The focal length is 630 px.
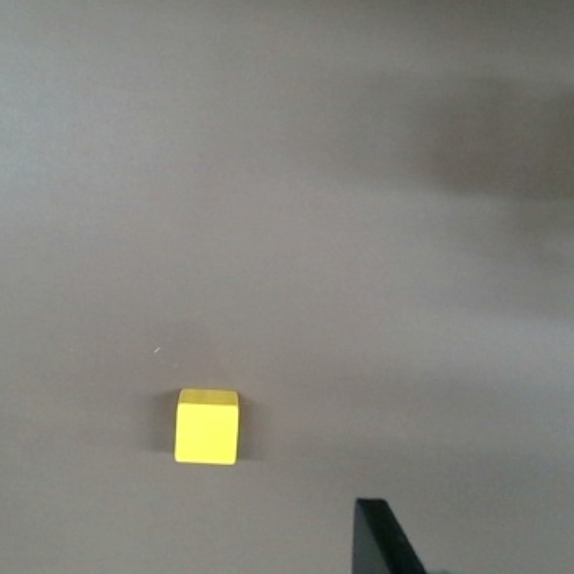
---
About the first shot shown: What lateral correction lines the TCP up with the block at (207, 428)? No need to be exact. That's 7 millimeters right.
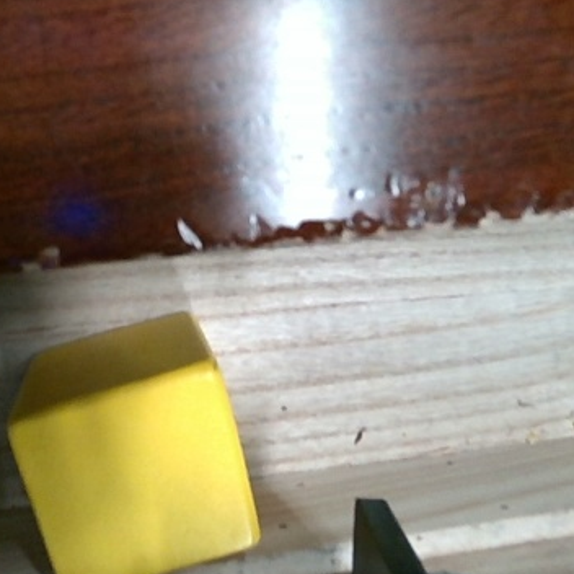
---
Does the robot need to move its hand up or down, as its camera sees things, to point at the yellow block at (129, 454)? I'd say up.
